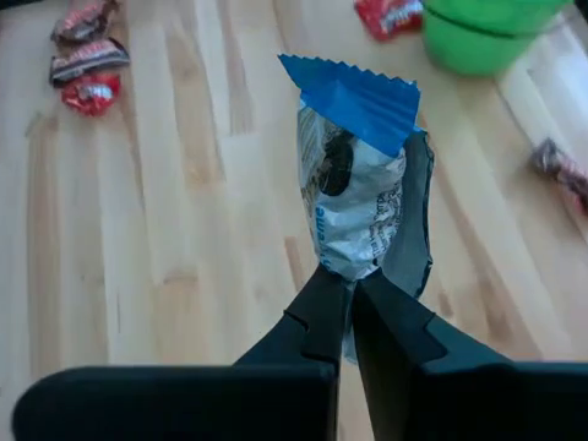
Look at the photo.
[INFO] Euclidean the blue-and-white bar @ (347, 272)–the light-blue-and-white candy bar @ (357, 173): 25 millimetres
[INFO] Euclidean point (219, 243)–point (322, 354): 344 millimetres
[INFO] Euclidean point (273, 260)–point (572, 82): 378 millimetres
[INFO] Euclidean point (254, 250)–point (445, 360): 336 millimetres
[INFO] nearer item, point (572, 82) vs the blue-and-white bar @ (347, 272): The blue-and-white bar @ (347, 272)
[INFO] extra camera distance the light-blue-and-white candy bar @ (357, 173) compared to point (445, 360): 24 millimetres
